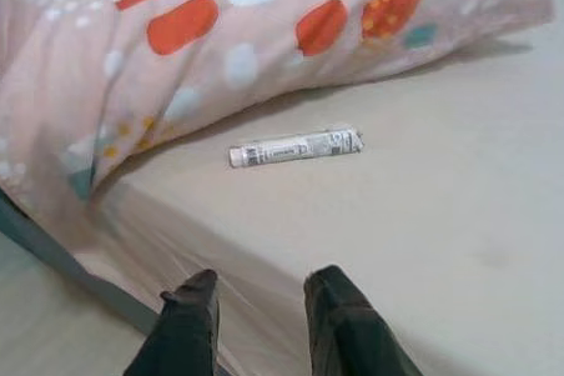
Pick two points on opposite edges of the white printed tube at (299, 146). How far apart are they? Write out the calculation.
Actual span ≈ 13.7 cm
Endpoints: (230, 155), (361, 138)
Apparent span = √((361 − 230)² + (155 − 138)²) = 132 px
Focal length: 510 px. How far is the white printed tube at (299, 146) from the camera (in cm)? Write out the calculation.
Distance from the camera = focal length × actual span / apparent span = 510 × 13.7 / 132 = 52.9 cm
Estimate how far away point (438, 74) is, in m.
0.59
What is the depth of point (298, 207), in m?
0.49
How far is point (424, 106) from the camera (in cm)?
55.8
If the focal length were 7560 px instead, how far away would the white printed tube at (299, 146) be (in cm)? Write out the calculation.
Distance from the camera = focal length × actual span / apparent span = 7560 × 13.7 / 132 = 784.6 cm
